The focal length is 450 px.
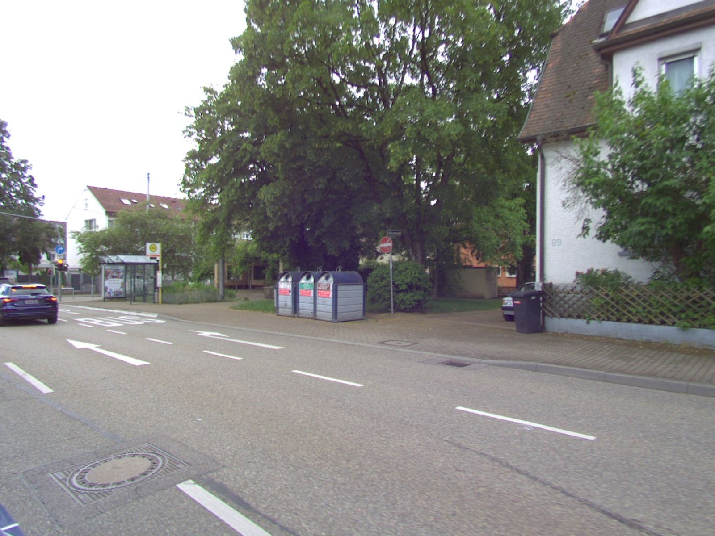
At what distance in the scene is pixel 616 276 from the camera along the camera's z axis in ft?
36.7

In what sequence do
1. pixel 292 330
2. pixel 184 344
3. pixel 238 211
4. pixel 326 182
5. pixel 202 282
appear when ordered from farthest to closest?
pixel 202 282, pixel 238 211, pixel 326 182, pixel 292 330, pixel 184 344

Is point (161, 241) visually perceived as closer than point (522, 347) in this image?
No

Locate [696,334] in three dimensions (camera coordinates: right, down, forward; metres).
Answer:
(6.33, 1.21, 8.83)

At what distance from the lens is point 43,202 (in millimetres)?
44043

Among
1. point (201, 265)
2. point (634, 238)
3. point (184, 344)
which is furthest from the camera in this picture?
point (201, 265)

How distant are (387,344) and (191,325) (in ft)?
28.2

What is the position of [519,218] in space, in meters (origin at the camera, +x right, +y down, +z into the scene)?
(9.38, -2.81, 26.67)

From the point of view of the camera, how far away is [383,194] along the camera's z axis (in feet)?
67.6

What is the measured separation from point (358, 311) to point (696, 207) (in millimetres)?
9571

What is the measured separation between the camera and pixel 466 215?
22.1 m

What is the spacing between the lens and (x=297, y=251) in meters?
23.9

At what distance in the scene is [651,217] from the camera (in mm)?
9532

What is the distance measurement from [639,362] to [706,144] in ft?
13.5

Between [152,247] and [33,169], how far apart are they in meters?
27.7

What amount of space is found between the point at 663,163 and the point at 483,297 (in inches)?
1130

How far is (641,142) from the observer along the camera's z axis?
316 inches

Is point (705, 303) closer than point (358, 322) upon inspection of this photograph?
Yes

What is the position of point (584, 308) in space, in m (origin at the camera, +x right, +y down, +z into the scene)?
(5.77, 1.02, 11.81)

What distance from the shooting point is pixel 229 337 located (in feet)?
42.3

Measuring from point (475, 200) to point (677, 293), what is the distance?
1341cm

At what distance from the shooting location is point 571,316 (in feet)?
36.2

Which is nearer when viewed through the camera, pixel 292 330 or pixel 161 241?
pixel 292 330
